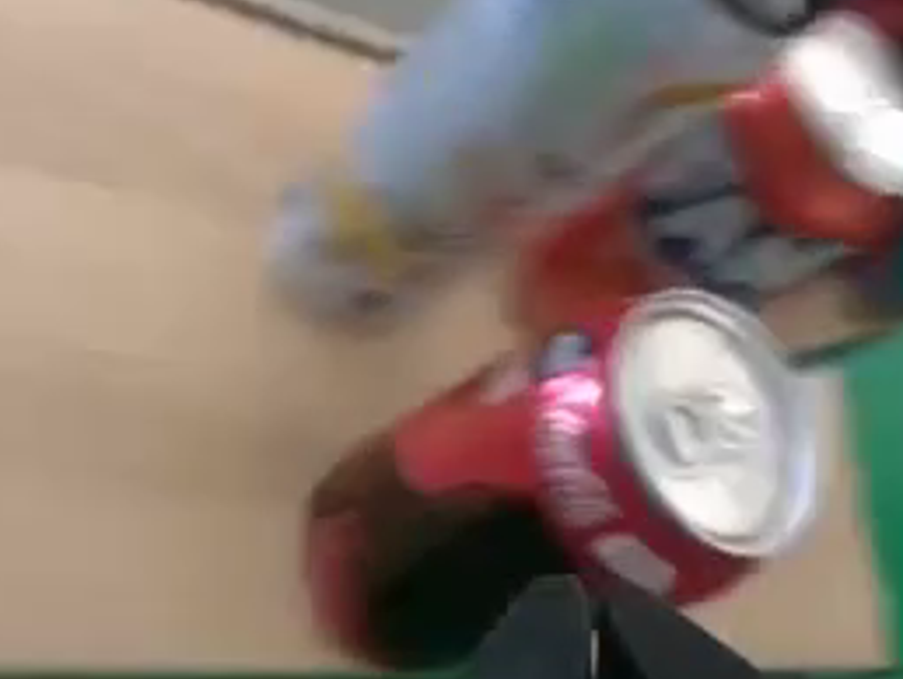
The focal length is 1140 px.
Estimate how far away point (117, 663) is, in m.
0.262
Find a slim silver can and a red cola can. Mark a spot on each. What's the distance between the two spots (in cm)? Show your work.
Slim silver can: pixel (631, 1), depth: about 20.8 cm
Red cola can: pixel (614, 456), depth: about 20.6 cm
Gap in the image plane: about 8.4 cm
Depth gap = 20.8 - 20.6 = 0.2 cm
Straight-line distance = sqrt(gap in the image plane^2 + depth gap^2) = sqrt(8.4^2 + 0.2^2) = 8.4 cm
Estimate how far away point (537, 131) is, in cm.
24.1
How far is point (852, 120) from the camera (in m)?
0.283
